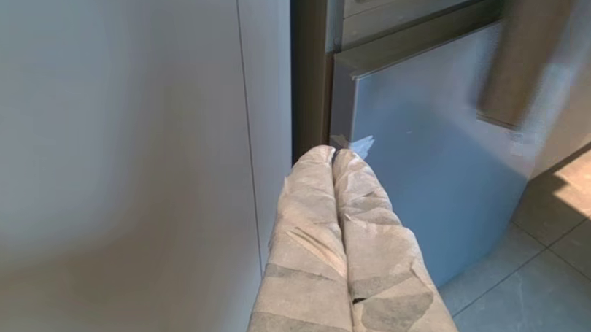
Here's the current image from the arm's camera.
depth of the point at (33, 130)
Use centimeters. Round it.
45
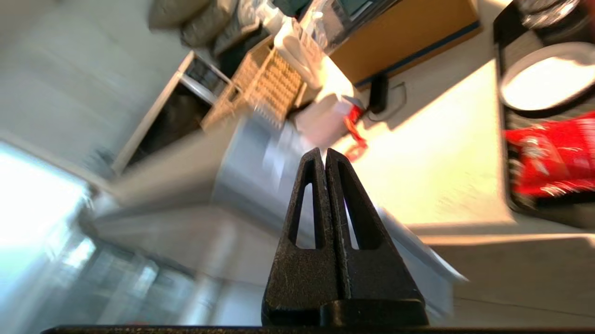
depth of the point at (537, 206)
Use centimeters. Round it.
36
